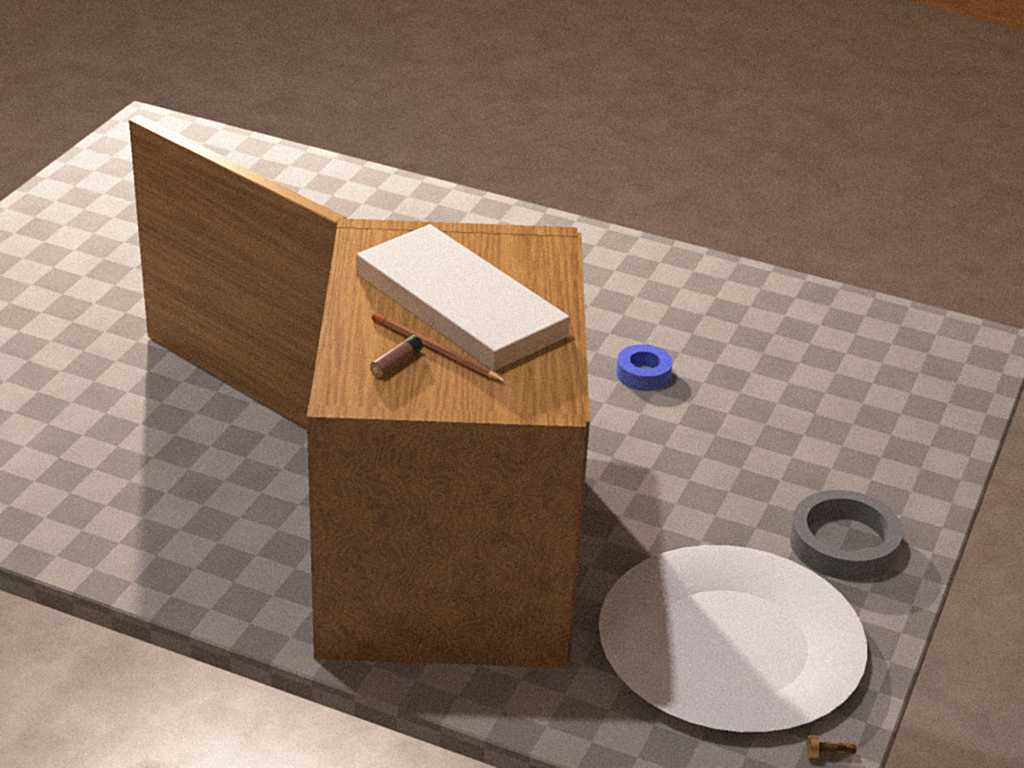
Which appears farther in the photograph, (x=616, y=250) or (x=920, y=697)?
(x=920, y=697)

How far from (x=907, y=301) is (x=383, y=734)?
3.421 feet

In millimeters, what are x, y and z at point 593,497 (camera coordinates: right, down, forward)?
(78, 108, 1793)

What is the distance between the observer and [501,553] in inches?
60.24

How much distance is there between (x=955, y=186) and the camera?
4.034 m

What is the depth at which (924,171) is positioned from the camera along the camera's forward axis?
408.1 cm

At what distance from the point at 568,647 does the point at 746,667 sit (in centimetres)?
15.4

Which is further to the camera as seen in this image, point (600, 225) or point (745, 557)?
point (600, 225)

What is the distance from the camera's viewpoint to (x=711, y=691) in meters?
1.584

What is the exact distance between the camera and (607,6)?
4700 millimetres

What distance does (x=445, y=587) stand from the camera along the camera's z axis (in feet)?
5.093

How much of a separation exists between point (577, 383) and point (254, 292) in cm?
44.3

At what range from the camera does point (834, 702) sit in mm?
1565

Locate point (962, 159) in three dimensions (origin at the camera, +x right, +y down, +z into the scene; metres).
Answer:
(0.992, -0.494, 4.132)

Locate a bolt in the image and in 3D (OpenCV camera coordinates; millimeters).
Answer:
(827, 747), at (256, 296, 1526)

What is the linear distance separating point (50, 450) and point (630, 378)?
585mm

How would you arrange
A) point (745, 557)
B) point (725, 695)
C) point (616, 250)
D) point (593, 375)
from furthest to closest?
point (616, 250), point (593, 375), point (745, 557), point (725, 695)

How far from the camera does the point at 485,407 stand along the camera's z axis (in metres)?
1.469
